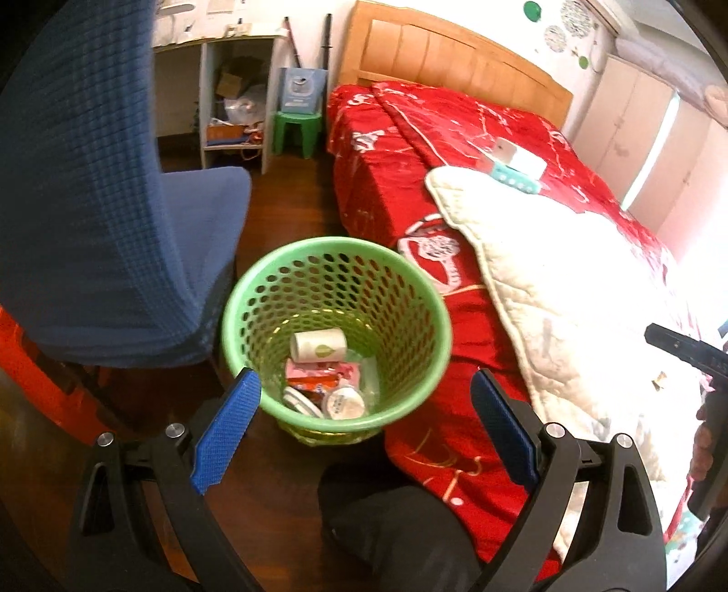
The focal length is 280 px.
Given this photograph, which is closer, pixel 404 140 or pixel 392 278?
pixel 392 278

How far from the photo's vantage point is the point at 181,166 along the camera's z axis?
4.100 ft

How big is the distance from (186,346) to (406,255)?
13.56 inches

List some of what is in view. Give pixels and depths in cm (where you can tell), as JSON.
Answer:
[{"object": "white roll-shaped container", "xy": [318, 345], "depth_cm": 46.0}, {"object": "green basket", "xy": [412, 291], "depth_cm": 39.2}, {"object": "blue chair", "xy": [91, 227]}, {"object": "small green stool", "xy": [299, 119], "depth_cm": 131.3}, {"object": "dark wooden floor", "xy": [291, 205], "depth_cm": 120.2}]

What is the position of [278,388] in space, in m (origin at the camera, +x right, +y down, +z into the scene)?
(-0.148, 0.158, 0.438)

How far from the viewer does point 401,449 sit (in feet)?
1.137

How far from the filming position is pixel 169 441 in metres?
0.059

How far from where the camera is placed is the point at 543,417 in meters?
0.214

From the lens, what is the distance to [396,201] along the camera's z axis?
52.6cm

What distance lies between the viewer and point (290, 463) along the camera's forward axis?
55.0 centimetres

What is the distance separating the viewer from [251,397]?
10.0 cm

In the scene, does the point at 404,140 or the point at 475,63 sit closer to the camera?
the point at 404,140

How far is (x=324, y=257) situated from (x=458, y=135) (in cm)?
65.5

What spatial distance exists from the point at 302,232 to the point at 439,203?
29.38 inches

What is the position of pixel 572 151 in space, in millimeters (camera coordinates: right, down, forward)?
(1388, -958, 1329)

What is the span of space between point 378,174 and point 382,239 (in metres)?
0.191

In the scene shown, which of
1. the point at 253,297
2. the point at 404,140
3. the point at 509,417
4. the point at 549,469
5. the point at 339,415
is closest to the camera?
the point at 549,469

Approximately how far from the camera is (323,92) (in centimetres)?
129.3
